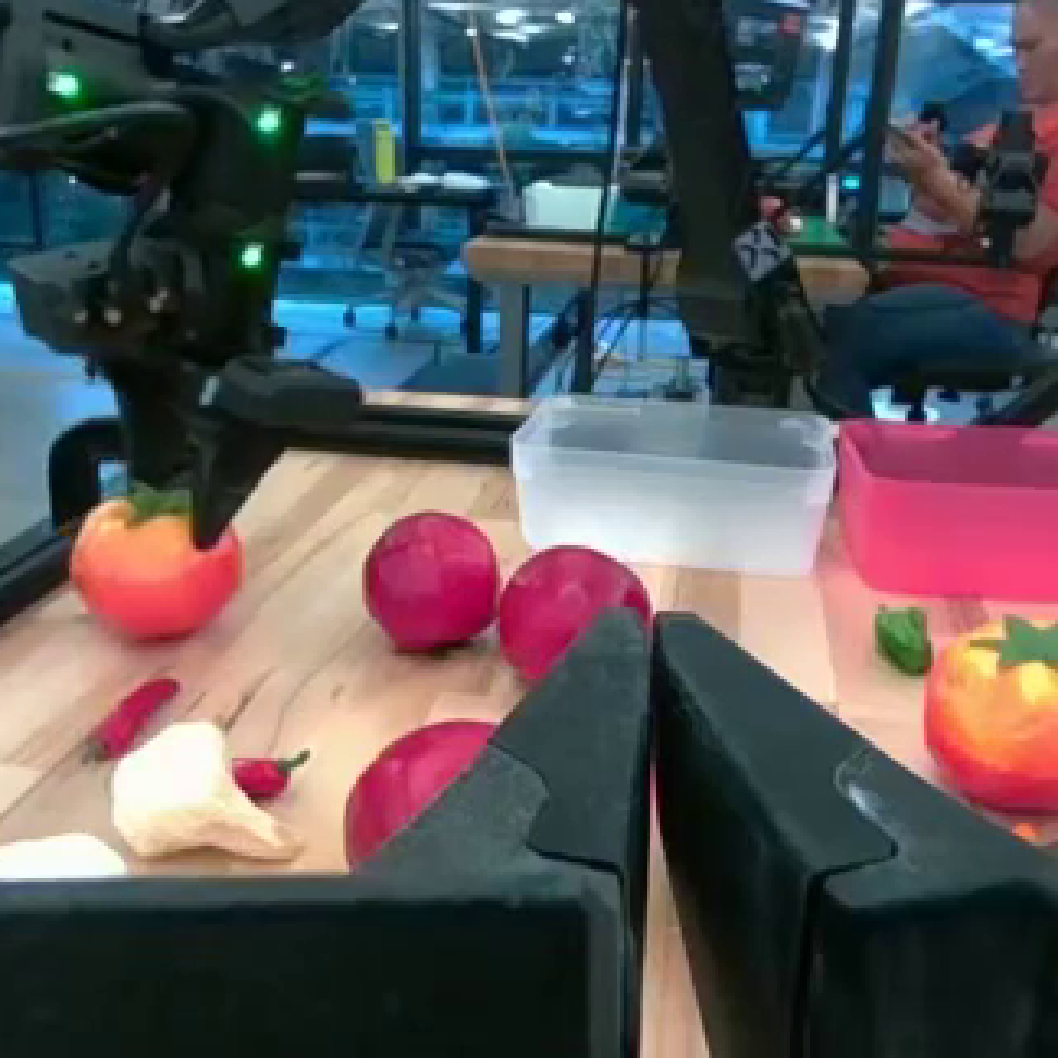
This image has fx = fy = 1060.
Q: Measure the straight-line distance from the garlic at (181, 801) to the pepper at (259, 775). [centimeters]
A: 4.3
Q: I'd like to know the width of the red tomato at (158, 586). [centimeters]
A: 7.2
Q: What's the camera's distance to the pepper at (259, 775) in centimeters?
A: 39.2
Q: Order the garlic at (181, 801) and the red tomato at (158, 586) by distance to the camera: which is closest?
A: garlic
